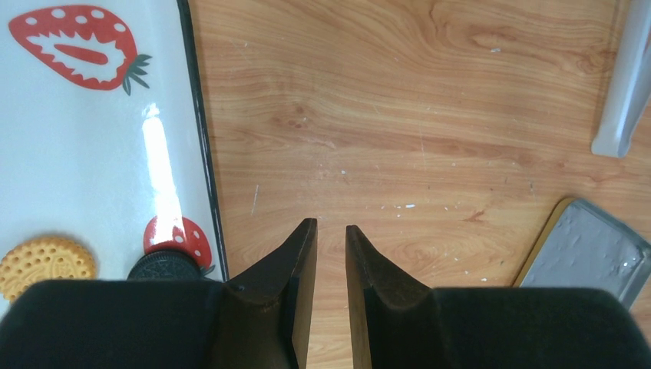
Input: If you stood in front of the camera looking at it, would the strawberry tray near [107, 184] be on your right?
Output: yes
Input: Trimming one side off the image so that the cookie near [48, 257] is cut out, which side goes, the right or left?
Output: left
